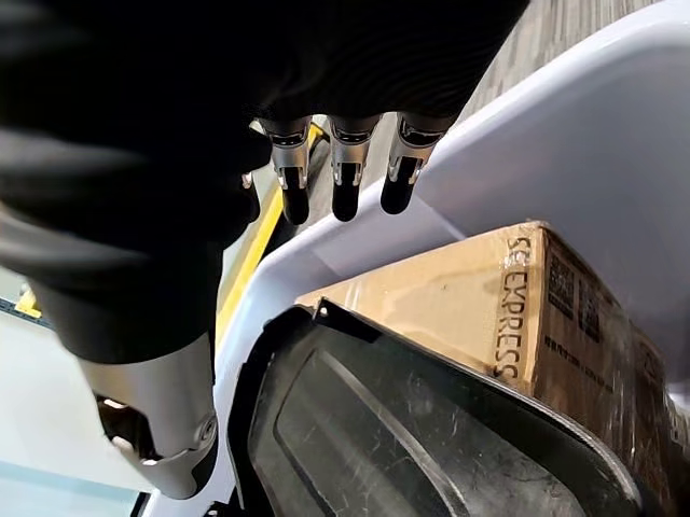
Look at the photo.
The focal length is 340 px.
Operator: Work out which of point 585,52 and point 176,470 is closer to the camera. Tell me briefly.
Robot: In the comparison between point 585,52 and point 176,470, the closer to the camera is point 176,470.
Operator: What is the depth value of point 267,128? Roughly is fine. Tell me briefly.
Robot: Point 267,128 has a depth from the camera of 0.13m.
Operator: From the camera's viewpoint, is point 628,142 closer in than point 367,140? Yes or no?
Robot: No.
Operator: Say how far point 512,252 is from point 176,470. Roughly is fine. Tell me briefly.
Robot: The actual distance between point 512,252 and point 176,470 is close to 0.17m.
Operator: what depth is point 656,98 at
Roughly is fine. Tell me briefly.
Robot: Point 656,98 has a depth from the camera of 0.16m.
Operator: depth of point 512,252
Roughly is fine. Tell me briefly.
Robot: Looking through the camera, point 512,252 is about 0.17m away.
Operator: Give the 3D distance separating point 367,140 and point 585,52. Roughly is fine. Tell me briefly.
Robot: A string stretched from point 367,140 to point 585,52 would measure 0.11m.
